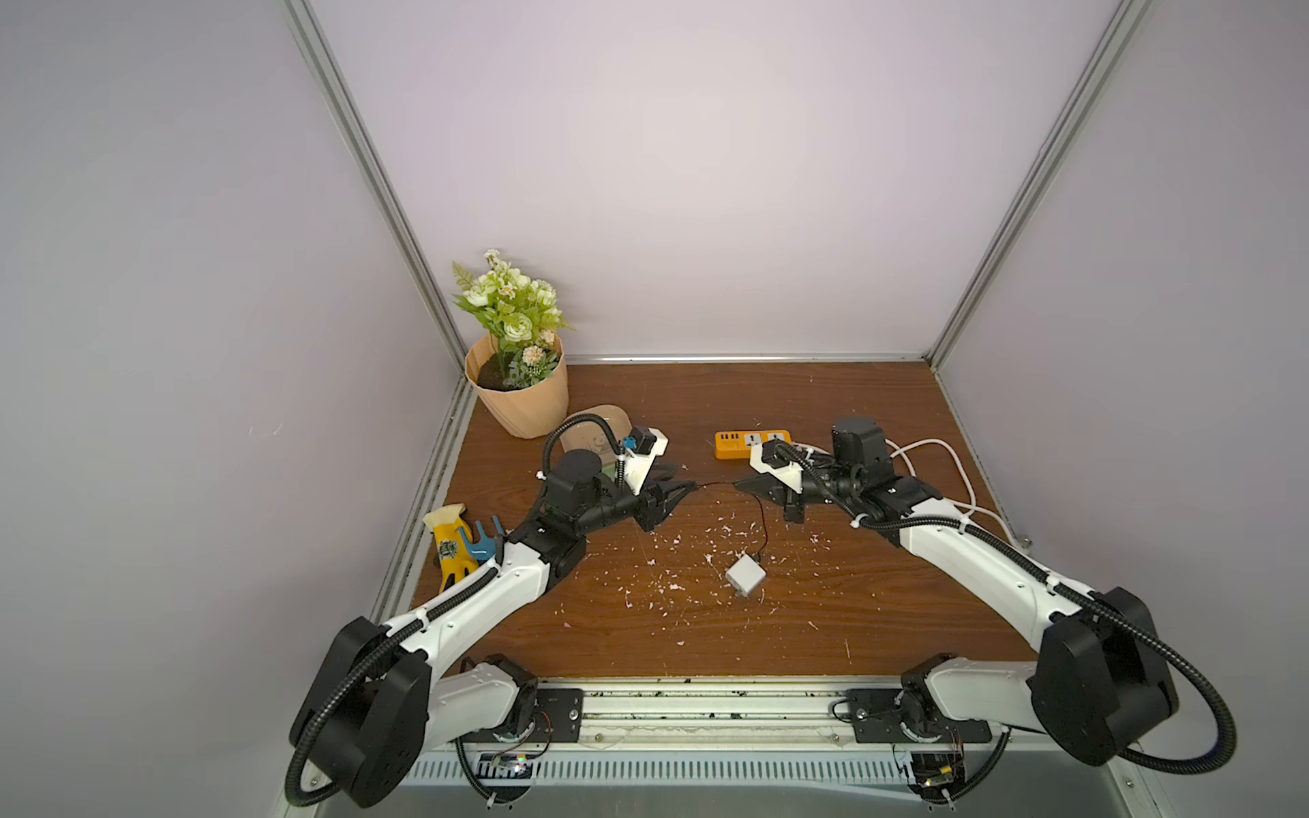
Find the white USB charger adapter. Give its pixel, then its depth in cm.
(746, 575), 86.6 cm
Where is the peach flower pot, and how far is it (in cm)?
(539, 411), 98.8 cm
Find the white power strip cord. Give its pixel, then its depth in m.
(898, 452), 1.048 m
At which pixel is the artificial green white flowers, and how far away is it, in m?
(523, 317), 0.927 m
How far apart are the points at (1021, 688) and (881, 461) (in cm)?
26.9
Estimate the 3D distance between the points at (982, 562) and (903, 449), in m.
0.582
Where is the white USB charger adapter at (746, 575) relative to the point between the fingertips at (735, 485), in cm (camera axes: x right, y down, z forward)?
3.1, 17.5, 9.6
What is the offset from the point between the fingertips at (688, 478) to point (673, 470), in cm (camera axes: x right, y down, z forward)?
-2.2, -1.3, 0.3
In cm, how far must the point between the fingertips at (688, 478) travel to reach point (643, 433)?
14.2
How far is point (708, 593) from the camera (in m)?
0.868
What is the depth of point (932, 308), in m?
1.124
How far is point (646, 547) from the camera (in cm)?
92.8
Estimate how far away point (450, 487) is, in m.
1.019
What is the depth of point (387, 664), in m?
0.456
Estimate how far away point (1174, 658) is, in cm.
38.5
